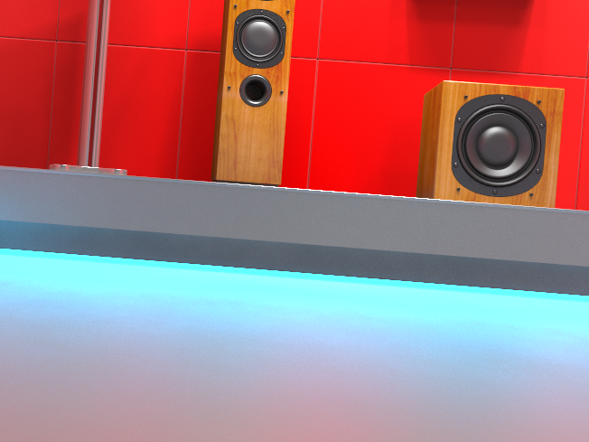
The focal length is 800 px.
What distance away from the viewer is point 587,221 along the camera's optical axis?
2.25 meters

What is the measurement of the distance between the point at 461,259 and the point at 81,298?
1.28 meters

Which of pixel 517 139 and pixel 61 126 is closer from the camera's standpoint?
pixel 517 139

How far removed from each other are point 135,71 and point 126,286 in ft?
4.71

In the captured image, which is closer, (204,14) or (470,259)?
(470,259)

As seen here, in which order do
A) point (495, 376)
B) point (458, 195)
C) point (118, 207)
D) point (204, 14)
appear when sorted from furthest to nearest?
point (204, 14), point (458, 195), point (118, 207), point (495, 376)

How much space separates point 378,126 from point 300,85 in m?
0.33

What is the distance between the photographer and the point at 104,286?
5.77ft

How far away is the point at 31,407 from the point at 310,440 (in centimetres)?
29

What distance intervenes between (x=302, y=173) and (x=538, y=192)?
3.05 ft

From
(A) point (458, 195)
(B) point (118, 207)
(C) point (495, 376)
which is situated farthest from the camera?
(A) point (458, 195)

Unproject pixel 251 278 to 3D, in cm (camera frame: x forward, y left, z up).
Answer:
(217, 12, -16)

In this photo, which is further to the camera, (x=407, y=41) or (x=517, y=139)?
(x=407, y=41)

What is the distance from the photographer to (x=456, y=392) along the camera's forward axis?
1.04m

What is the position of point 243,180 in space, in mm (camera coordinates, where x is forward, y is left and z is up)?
(2478, 159, 126)

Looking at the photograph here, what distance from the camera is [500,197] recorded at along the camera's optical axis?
7.94ft

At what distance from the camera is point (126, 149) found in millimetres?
3023

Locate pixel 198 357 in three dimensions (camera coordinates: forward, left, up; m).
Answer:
(1.11, 0.13, -0.19)

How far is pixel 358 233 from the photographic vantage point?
225 cm

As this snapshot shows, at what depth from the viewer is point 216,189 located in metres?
2.24

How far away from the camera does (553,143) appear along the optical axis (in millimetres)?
2415

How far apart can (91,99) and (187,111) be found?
566mm

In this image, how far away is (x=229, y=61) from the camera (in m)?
2.45
